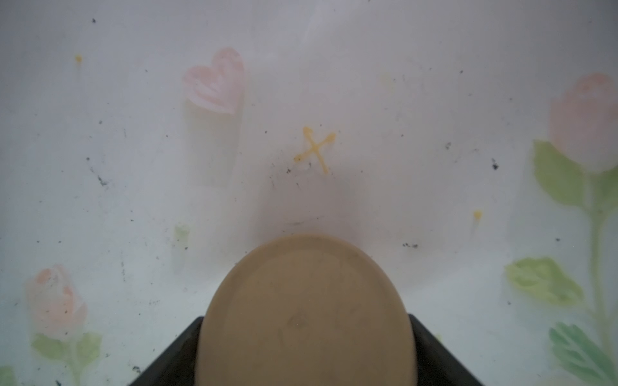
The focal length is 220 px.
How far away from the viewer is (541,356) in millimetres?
127

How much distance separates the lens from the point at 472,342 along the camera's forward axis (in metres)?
0.128

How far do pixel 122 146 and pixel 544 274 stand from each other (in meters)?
0.256

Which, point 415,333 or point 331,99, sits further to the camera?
point 331,99

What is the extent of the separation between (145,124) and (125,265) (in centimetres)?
8.4

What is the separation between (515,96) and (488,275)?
93 millimetres

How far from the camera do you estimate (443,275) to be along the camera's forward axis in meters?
0.126

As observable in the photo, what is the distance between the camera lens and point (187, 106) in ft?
0.412

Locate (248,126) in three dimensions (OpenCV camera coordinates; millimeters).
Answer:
(-32, -40, 124)

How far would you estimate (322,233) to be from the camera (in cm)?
12.8

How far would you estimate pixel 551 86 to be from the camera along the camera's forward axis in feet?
0.373

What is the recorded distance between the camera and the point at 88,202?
0.135 m

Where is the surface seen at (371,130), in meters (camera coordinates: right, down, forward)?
(0.038, -0.037, 0.121)

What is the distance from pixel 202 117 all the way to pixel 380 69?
0.103 metres

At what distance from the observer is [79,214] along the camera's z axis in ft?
0.448

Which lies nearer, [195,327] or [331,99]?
[195,327]

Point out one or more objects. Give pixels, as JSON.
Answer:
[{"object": "beige lid", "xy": [306, 283]}]
